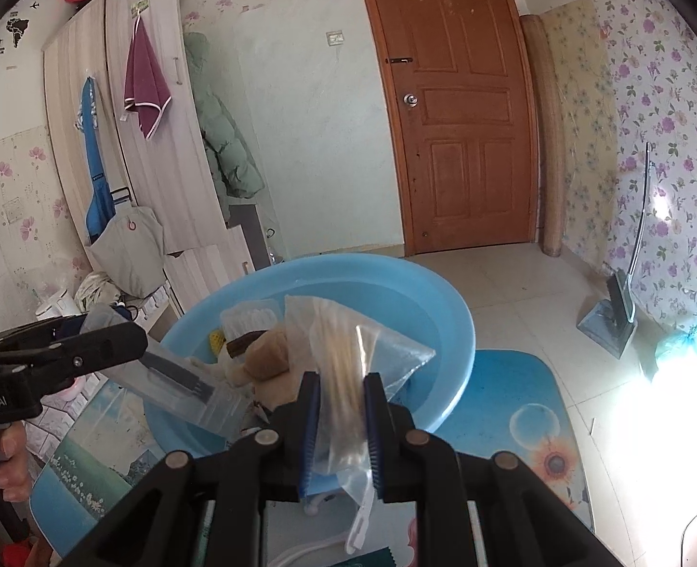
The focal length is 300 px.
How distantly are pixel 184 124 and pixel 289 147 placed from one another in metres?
0.771

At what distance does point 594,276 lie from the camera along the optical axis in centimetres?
114.3

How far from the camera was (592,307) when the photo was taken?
1020mm

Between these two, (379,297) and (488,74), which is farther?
(488,74)

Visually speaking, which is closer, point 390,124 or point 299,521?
point 299,521

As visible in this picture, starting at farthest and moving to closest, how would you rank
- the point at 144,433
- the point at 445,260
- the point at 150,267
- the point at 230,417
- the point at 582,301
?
1. the point at 445,260
2. the point at 582,301
3. the point at 150,267
4. the point at 144,433
5. the point at 230,417

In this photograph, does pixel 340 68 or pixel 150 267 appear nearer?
pixel 150 267

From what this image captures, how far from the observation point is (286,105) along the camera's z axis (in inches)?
50.29

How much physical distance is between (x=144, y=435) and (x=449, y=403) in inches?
12.10

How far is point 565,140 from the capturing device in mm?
1139

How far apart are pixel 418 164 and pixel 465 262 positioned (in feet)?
1.929

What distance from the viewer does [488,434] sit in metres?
0.197

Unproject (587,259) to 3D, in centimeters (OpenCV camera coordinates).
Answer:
(128.0, -15.4, 120.1)

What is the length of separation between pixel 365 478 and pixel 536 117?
6.121 ft

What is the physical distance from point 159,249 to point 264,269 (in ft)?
2.643

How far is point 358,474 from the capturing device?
10.4cm

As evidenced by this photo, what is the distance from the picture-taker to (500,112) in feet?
4.135

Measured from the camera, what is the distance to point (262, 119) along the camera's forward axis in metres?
1.307

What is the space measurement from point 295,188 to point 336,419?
1537mm

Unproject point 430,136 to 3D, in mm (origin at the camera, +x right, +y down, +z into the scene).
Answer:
(425, -769, 1363)

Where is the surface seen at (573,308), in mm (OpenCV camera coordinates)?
(1023, 92, 1052)

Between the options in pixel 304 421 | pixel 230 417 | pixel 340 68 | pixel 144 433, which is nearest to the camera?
pixel 304 421

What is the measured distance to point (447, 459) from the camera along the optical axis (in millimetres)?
63
